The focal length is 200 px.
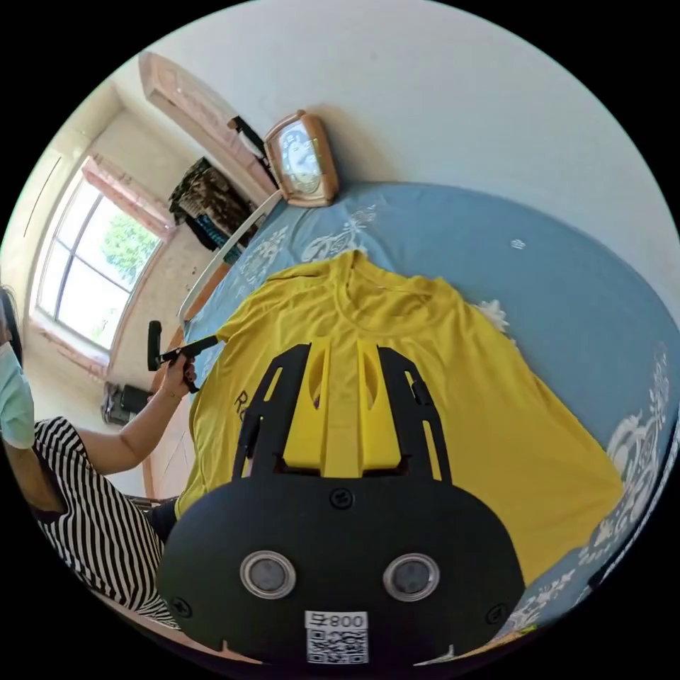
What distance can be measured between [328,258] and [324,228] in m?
0.16

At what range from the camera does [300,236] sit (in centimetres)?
60.0

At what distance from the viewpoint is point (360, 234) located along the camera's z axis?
0.45 m

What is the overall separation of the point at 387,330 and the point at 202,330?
798mm

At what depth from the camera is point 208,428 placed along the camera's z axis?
45.1 cm

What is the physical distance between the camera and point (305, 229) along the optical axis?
1.986 ft

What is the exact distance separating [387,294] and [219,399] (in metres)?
0.50

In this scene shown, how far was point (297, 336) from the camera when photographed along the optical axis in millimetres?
403

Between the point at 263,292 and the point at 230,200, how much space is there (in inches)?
70.80

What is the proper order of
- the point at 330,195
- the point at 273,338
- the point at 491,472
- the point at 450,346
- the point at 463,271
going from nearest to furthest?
the point at 491,472 < the point at 450,346 < the point at 463,271 < the point at 273,338 < the point at 330,195

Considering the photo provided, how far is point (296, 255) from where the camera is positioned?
22.16 inches

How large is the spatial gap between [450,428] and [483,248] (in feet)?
0.99

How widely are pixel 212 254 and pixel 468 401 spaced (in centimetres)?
318.1

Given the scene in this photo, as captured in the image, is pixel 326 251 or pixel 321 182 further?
pixel 321 182

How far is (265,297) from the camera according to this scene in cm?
51.5

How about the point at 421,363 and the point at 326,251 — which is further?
the point at 326,251

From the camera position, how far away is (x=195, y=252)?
6.946ft

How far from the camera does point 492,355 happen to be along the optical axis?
0.21 meters

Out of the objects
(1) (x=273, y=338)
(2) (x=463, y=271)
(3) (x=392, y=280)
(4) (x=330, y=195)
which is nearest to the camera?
(2) (x=463, y=271)

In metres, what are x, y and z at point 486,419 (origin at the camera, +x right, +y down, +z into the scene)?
(0.176, 0.090, 0.194)

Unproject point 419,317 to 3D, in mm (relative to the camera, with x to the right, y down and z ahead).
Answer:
(118, -43, 288)

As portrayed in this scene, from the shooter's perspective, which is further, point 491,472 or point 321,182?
point 321,182

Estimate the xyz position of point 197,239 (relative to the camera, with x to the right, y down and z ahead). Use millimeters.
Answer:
(-1957, -1426, 2012)
